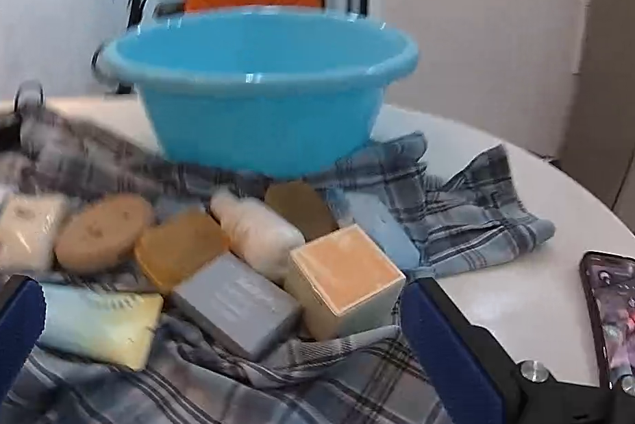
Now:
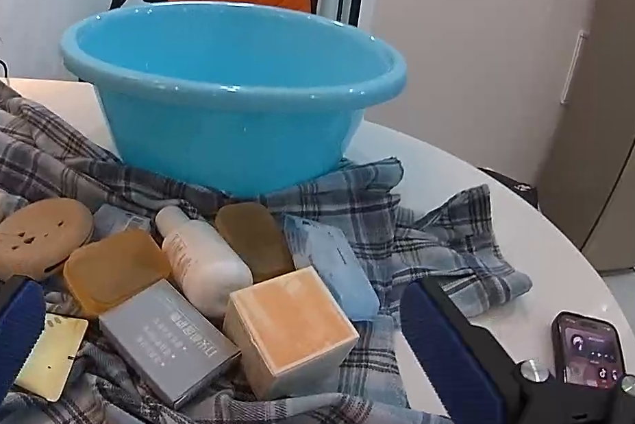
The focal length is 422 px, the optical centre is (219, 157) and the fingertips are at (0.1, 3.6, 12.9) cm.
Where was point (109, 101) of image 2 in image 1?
[154, 105]
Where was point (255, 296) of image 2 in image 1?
[311, 252]
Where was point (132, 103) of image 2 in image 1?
[177, 103]
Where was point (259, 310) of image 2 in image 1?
[316, 263]
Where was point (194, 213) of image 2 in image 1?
[245, 194]
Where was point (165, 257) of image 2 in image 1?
[224, 233]
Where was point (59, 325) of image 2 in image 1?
[136, 302]
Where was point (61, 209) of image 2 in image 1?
[125, 203]
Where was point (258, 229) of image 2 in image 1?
[304, 201]
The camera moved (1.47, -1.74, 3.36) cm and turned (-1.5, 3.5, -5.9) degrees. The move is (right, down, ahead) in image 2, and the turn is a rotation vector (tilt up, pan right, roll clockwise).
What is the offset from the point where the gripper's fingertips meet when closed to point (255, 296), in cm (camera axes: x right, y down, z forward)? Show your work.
Same point in image 1: (311, 252)
Lens distortion: small
With the camera's turn undone = (311, 252) rotated by (1.5, -3.5, 5.9) degrees = (274, 247)
Parallax in y = 247 - 296 = -49 px
Pixels from centre = 247 - 157 = 90 px
Depth = (focal length * move down - pixels from centre * move ahead) / parallax = (422 * (-1.74) - 90 * 3.36) / (-49) = (-734.28 - 302.4) / (-49) = -1036.68 / (-49) = 21.2 cm
Right of the camera ~ 1.9 cm
Down from the camera ~ 7.2 cm
From the fingertips = (right, down, depth) - fingertips = (1.9, 7.2, 21.2) - (0.1, 3.6, 12.9) = (1.8, 3.6, 8.3) cm
If I closed now, would that point be between the fingertips? no
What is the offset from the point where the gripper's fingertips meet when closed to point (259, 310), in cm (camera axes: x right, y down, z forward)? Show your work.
Same point in image 1: (316, 263)
Lens distortion: small
With the camera's turn undone = (316, 263) rotated by (1.5, -3.5, 5.9) degrees = (278, 258)
Parallax in y = 258 - 310 = -52 px
Pixels from centre = 258 - 157 = 101 px
Depth = (focal length * move down - pixels from centre * move ahead) / parallax = (422 * (-1.74) - 101 * 3.36) / (-52) = (-734.28 - 339.36) / (-52) = -1073.64 / (-52) = 20.6 cm
Right of the camera ~ 2.1 cm
Down from the camera ~ 7.9 cm
From the fingertips = (right, down, depth) - fingertips = (2.1, 7.9, 20.6) - (0.1, 3.6, 12.9) = (2.0, 4.3, 7.7) cm
If I closed now, would that point be between the fingertips? no
